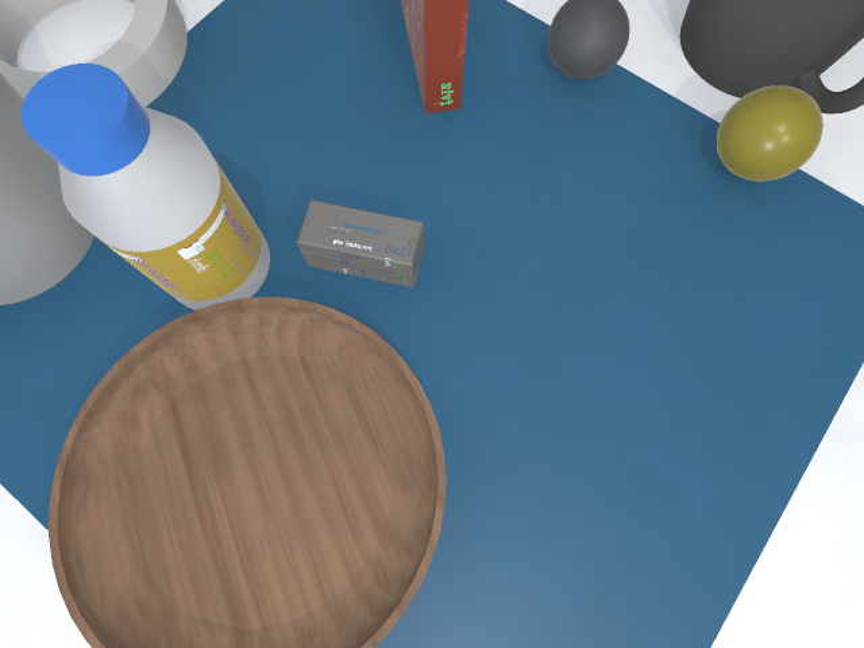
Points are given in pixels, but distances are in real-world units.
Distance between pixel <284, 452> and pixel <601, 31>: 24.2 centimetres
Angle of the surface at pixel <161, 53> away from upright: 0 deg
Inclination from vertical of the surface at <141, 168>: 28 deg
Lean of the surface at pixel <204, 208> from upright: 0 deg
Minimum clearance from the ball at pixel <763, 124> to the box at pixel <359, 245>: 14.9 centimetres
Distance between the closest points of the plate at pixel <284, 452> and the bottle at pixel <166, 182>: 0.5 centimetres
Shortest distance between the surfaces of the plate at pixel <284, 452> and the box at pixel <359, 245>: 2.3 centimetres
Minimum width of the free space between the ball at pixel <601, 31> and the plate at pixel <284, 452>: 16.9 centimetres
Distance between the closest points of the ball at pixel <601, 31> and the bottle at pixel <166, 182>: 17.2 centimetres
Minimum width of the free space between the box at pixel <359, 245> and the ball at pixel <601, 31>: 11.8 centimetres
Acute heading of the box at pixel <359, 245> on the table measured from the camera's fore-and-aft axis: 78 deg
